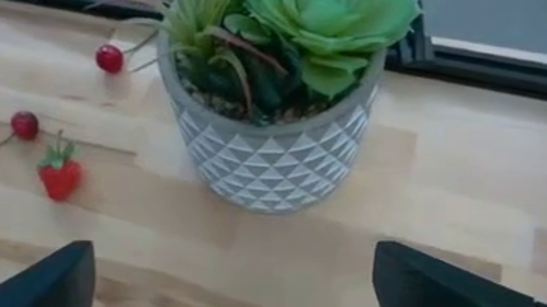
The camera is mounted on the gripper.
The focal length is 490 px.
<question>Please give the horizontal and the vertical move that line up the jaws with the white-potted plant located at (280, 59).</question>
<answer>2.9 centimeters right, 2.4 centimeters up</answer>
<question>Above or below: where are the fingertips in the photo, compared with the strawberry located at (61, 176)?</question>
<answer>below</answer>
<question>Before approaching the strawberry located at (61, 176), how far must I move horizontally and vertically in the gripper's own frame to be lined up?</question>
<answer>11.8 centimeters left, 7.5 centimeters down</answer>
